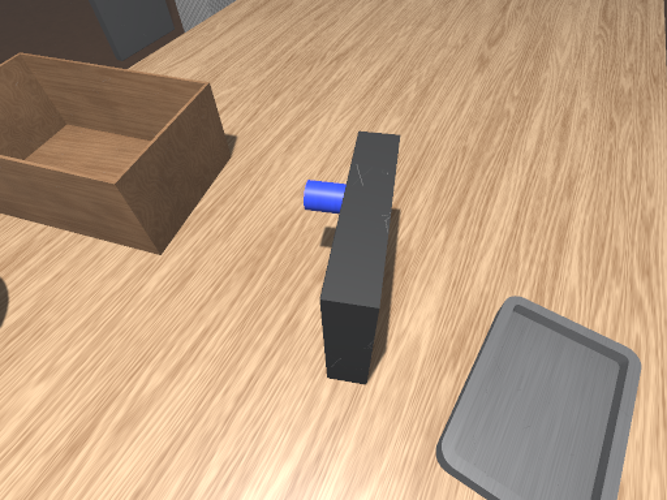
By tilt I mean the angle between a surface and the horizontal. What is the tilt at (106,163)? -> 0°
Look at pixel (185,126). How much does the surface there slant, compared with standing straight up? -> 0°
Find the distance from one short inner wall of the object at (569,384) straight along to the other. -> 12 cm
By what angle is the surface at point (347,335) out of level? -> 90°
